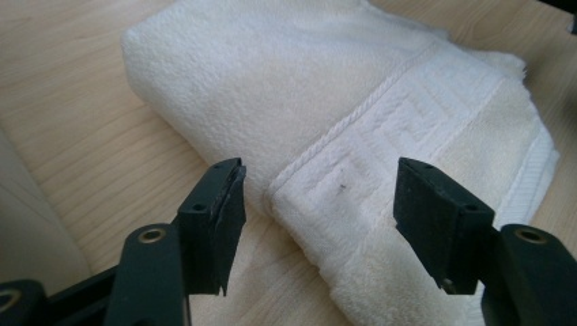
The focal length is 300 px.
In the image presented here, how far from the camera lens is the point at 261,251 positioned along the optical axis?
151 mm

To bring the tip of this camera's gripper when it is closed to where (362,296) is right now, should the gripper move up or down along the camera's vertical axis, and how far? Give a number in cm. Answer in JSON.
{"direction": "down", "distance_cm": 4.5}

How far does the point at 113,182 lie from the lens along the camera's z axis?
0.545ft

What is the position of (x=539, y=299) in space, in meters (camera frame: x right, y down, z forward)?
(0.041, 0.022, 0.048)

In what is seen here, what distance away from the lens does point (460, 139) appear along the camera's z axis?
146mm

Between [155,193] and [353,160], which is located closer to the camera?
[353,160]

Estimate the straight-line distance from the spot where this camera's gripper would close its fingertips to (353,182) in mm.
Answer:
23

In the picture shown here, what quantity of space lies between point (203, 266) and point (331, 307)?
0.090 meters

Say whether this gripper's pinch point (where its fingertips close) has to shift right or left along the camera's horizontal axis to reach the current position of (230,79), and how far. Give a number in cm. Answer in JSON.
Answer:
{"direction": "left", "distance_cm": 3.6}

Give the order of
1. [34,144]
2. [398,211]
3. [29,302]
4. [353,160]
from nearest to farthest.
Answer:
[29,302]
[398,211]
[353,160]
[34,144]

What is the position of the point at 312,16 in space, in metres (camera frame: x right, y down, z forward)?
(0.015, -0.095, 0.191)

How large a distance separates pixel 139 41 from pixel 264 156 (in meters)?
0.098

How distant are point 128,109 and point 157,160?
49 millimetres

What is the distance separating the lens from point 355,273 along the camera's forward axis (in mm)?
117

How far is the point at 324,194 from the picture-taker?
0.123 m

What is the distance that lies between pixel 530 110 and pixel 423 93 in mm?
63

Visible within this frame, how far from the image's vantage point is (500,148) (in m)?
0.151

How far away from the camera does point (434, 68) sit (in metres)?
0.161

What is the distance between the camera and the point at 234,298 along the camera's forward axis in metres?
0.139

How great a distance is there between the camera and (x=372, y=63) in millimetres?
152

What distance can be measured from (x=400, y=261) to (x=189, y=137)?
0.362 feet

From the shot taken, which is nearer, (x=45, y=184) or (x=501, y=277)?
(x=501, y=277)

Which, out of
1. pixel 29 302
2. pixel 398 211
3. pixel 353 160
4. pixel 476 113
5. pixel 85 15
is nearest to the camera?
pixel 29 302

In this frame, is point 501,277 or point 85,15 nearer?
point 501,277

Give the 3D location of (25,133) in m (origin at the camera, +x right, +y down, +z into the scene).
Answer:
(-0.163, -0.018, 0.181)

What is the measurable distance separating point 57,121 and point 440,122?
0.745 ft

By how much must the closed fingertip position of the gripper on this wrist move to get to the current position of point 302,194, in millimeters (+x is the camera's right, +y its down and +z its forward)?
(-4, 6, 8)
